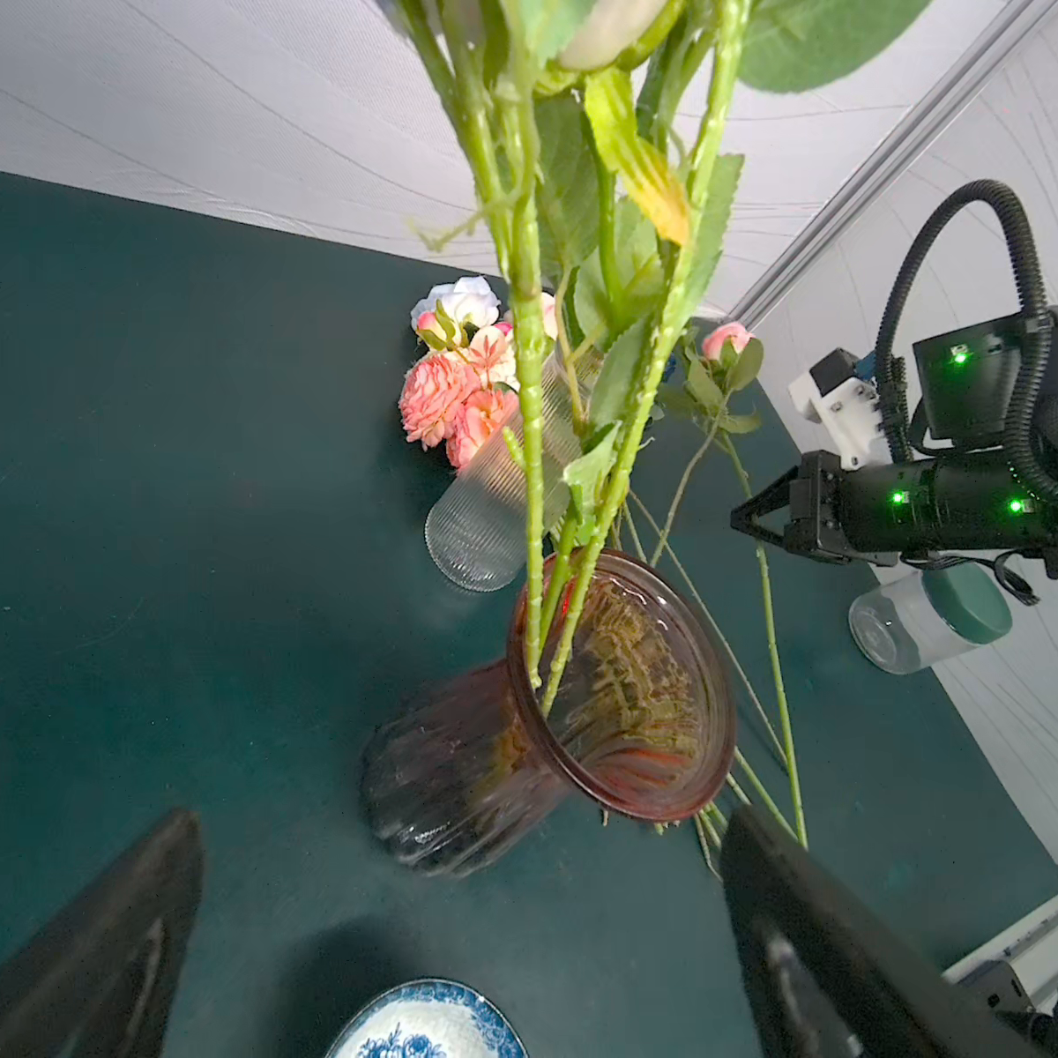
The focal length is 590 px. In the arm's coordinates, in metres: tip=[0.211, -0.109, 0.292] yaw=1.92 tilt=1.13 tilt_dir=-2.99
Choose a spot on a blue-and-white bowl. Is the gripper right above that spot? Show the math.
Blue-and-white bowl: at (426, 1019)
Where the gripper would land: (249, 930)
Error right in the picture ≈ 0.088 m
Error up in the picture ≈ -0.034 m
Picture right, in the arm's axes = (cos(yaw), sin(yaw)) = (cos(1.92), sin(1.92)) = (-0.342, 0.940)
Picture up, in the arm's axes = (-sin(yaw), cos(yaw)) = (-0.940, -0.342)
Move = error right × picture right + error up × picture up = 0.088 × (-0.342, 0.940) + (-0.034) × (-0.940, -0.342) = (0.002, 0.094) m
New position = tip + move = (0.211, -0.109) + (0.002, 0.094) = (0.213, -0.015) m
Length of the move = √(0.002² + 0.094²) = 0.094 m
Lined up (within 0.02 m)? 0.094 ≥ 0.02, so no
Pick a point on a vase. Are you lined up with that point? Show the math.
Vase: at (473, 765)
Where the gripper would land: (249, 930)
Error right in the picture ≈ 0.072 m
Error up in the picture ≈ 0.056 m
Picture right, in the arm's axes = (cos(yaw), sin(yaw)) = (cos(1.92), sin(1.92)) = (-0.342, 0.940)
Picture up, in the arm's axes = (-sin(yaw), cos(yaw)) = (-0.940, -0.342)
Move = error right × picture right + error up × picture up = 0.072 × (-0.342, 0.940) + 0.056 × (-0.940, -0.342) = (-0.077, 0.049) m
New position = tip + move = (0.211, -0.109) + (-0.077, 0.049) = (0.134, -0.060) m
Length of the move = √((-0.077)² + 0.049²) = 0.091 m
Lined up (within 0.02 m)? 0.091 ≥ 0.02, so no
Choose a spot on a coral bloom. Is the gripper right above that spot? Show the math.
Coral bloom: at (437, 380)
Where the gripper would land: (249, 930)
Error right in the picture ≈ 0.067 m
Error up in the picture ≈ 0.339 m
Picture right, in the arm's axes = (cos(yaw), sin(yaw)) = (cos(1.92), sin(1.92)) = (-0.342, 0.940)
Picture up, in the arm's axes = (-sin(yaw), cos(yaw)) = (-0.940, -0.342)
Move = error right × picture right + error up × picture up = 0.067 × (-0.342, 0.940) + 0.339 × (-0.940, -0.342) = (-0.342, -0.053) m
New position = tip + move = (0.211, -0.109) + (-0.342, -0.053) = (-0.131, -0.162) m
Length of the move = √((-0.342)² + (-0.053)²) = 0.346 m
Lined up (within 0.02 m)? 0.346 ≥ 0.02, so no
